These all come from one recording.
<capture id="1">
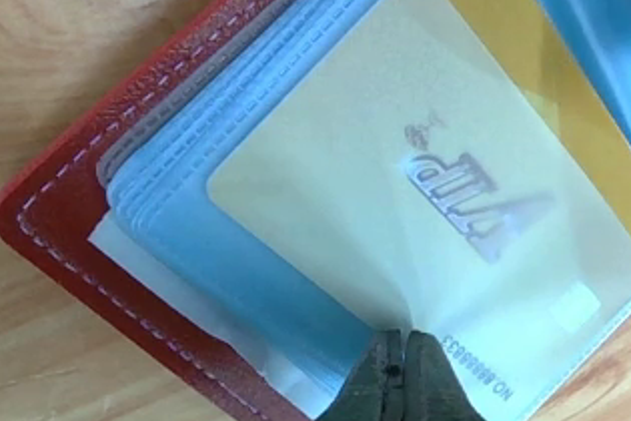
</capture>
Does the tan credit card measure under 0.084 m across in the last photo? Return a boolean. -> true
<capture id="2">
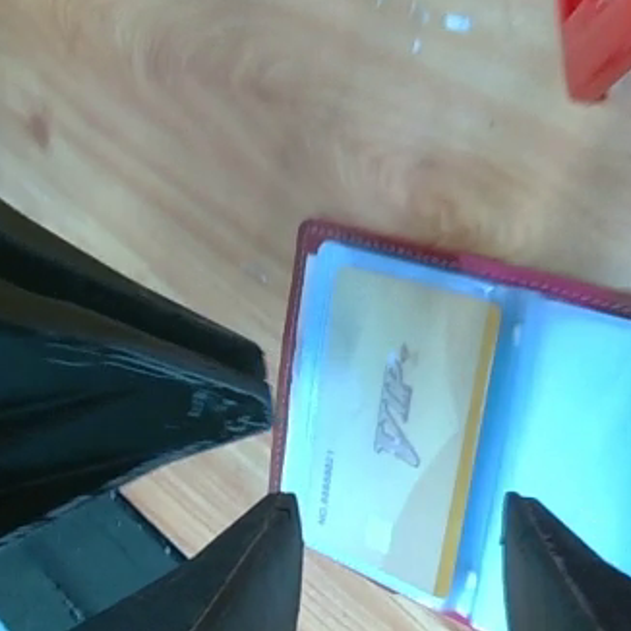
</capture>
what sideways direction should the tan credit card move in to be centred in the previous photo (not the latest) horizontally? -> left
